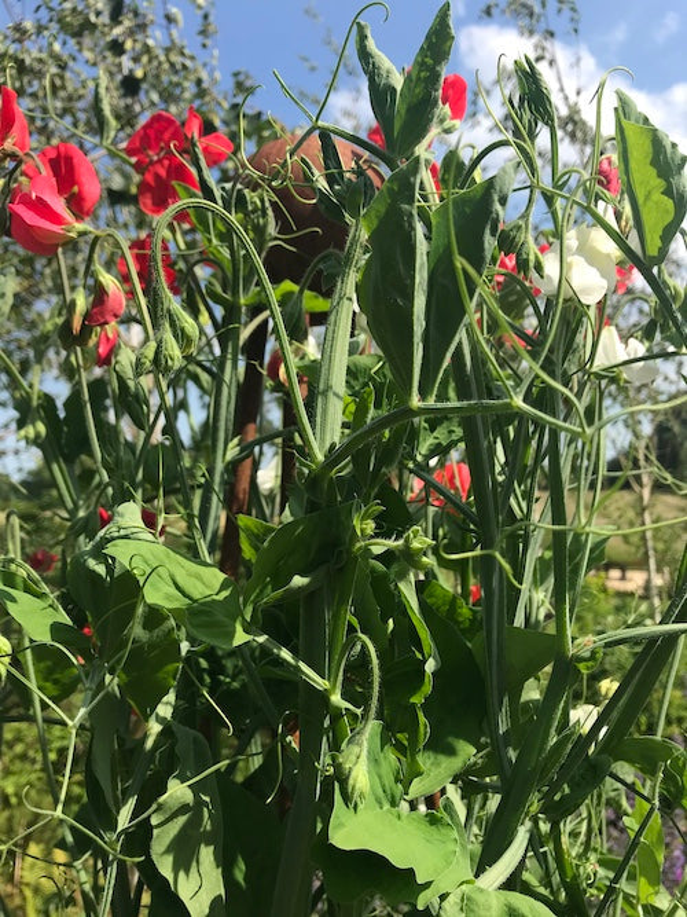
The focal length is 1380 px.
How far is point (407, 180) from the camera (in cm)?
40.8
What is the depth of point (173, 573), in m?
0.470
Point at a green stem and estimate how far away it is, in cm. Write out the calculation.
Pixel: (269, 303)
Endpoints: (193, 198), (319, 462)
Size in the image = √((319 - 193)² + (462 - 198)²) = 293 px
True size ≈ 9.7 cm
Depth = focal length · true size / size in the image = 1380 · 9.7 / 293 = 45.7 cm
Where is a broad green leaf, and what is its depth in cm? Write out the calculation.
Pixel: (396, 275)
Endpoints: (396, 171), (407, 396)
Size in the image = √((407 - 396)² + (396 - 171)²) = 225 px
True size ≈ 6.9 cm
Depth = focal length · true size / size in the image = 1380 · 6.9 / 225 = 42.3 cm
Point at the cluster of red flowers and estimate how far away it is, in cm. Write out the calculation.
Pixel: (171, 157)
Endpoints: (139, 205), (201, 118)
Size in the image = √((201 - 139)² + (205 - 118)²) = 107 px
True size ≈ 5.3 cm
Depth = focal length · true size / size in the image = 1380 · 5.3 / 107 = 68.4 cm
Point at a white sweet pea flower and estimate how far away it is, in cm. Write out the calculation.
Pixel: (581, 266)
Endpoints: (546, 293), (612, 242)
Size in the image = √((612 - 546)² + (293 - 242)²) = 83 px
True size ≈ 3.0 cm
Depth = focal length · true size / size in the image = 1380 · 3.0 / 83 = 49.9 cm
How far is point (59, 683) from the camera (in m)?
0.573
